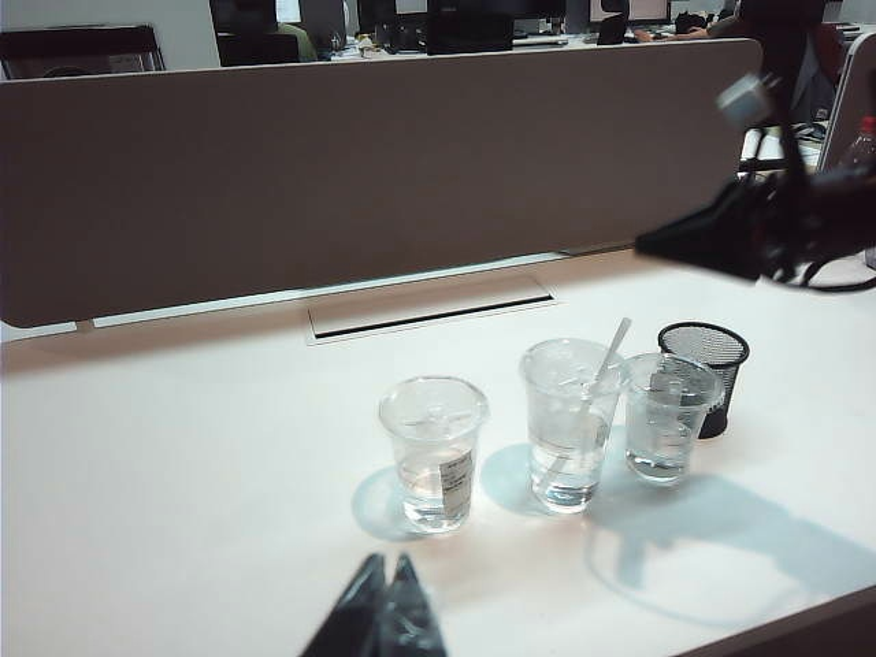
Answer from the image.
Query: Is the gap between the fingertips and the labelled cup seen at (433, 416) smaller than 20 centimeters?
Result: Nope.
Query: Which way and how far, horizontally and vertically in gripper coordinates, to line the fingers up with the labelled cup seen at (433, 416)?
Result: 0.8 centimeters to the left, then 24.2 centimeters down.
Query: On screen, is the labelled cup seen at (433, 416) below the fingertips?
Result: Nope.
